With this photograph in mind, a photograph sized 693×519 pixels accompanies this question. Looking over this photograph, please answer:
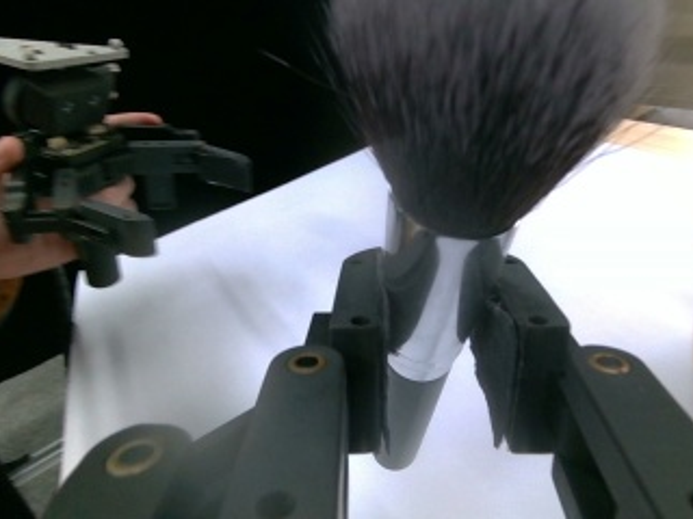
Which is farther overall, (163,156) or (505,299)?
(163,156)

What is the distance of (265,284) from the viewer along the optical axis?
1.306 ft

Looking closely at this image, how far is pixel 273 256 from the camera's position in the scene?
433 mm

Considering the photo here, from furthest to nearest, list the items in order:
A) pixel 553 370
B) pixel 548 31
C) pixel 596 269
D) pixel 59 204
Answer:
pixel 596 269 → pixel 59 204 → pixel 553 370 → pixel 548 31

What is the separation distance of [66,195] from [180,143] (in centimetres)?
9.1

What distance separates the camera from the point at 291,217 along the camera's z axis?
0.49 meters

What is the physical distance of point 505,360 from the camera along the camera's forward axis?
7.6cm

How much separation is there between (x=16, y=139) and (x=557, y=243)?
0.35 metres

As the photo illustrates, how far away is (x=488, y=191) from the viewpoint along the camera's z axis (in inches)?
2.57

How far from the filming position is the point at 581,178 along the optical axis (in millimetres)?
388

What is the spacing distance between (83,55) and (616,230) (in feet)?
1.19

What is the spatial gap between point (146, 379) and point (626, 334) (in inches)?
12.20

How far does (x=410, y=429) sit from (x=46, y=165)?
267 mm

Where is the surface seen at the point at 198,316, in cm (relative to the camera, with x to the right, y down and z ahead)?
(-11.7, 4.6, 38.7)

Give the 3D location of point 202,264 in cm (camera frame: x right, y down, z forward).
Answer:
(-13.5, 0.5, 46.0)

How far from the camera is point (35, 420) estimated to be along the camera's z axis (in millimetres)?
1388

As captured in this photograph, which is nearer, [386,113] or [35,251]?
[386,113]

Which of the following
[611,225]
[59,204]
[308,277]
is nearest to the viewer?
[59,204]

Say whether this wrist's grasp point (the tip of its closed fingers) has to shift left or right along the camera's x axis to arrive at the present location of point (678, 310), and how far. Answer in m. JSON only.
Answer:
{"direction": "right", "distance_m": 0.167}

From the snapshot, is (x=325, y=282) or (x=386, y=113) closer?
(x=386, y=113)

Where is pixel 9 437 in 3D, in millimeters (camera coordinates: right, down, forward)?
(-908, 485, 1353)

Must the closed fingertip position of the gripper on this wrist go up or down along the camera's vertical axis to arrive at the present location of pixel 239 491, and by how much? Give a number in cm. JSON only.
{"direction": "down", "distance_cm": 1.7}

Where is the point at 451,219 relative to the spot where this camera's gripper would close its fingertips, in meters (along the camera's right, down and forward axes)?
(-0.003, -0.012, -0.041)

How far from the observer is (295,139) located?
3.114 feet

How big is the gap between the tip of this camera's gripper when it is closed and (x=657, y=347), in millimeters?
192

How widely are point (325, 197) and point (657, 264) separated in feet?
1.05

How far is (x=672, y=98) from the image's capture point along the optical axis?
4.460 feet
